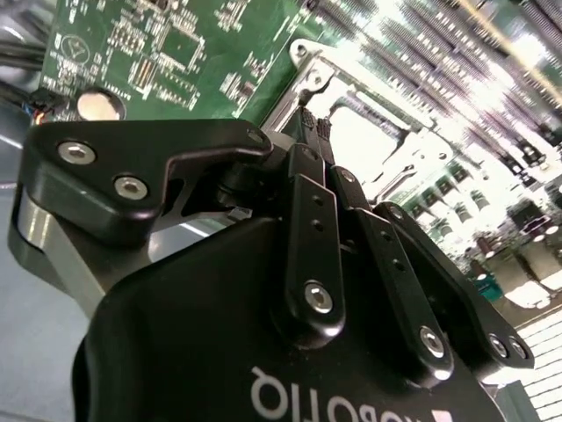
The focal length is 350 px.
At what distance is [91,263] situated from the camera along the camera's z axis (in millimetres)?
70

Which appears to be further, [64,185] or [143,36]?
[143,36]

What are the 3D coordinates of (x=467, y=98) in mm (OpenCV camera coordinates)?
(89, -53, 164)

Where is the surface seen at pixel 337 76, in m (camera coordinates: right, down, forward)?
(0.026, -0.060, 0.156)

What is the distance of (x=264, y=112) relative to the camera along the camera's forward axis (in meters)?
0.174

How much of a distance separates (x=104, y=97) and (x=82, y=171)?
0.113m

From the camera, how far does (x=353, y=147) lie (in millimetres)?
176

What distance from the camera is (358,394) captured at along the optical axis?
0.213ft

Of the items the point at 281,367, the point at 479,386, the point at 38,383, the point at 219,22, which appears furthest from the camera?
the point at 38,383

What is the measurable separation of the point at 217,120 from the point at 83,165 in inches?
1.95

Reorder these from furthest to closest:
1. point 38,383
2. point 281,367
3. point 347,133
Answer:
point 38,383
point 347,133
point 281,367

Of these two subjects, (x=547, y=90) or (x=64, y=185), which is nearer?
(x=64, y=185)

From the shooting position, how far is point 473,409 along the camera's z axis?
2.99 inches

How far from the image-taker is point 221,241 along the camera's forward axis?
8.1 centimetres

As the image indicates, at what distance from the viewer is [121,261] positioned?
7.3 cm

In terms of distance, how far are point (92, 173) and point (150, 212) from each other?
14 millimetres

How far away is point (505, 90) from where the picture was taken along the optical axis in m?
0.161

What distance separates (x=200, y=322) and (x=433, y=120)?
0.514ft

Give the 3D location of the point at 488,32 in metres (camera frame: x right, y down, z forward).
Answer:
(0.089, -0.075, 0.146)

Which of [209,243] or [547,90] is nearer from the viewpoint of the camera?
[209,243]

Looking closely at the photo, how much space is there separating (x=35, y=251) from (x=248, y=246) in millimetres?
51

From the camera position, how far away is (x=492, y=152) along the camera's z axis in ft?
0.590
